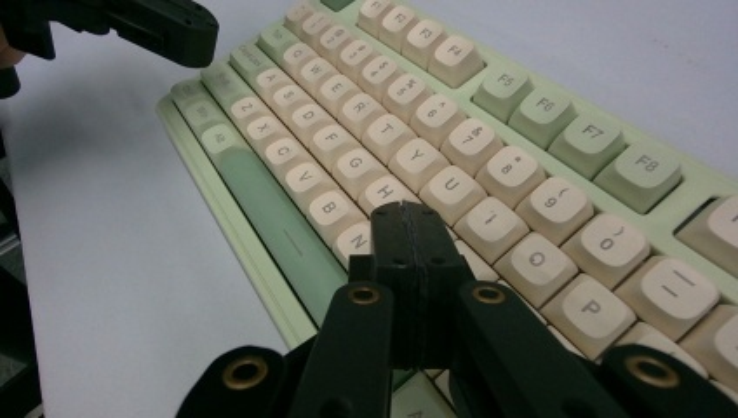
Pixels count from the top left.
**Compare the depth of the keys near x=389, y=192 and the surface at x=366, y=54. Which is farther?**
the surface at x=366, y=54

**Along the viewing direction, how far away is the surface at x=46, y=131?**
24.9 centimeters or so.

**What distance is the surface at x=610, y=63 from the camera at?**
About 19.3 centimeters from the camera.

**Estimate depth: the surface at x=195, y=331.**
Looks like 15.5 centimeters.

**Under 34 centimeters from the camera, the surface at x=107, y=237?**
yes

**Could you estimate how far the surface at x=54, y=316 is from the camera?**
Somewhere near 17.1 centimeters.

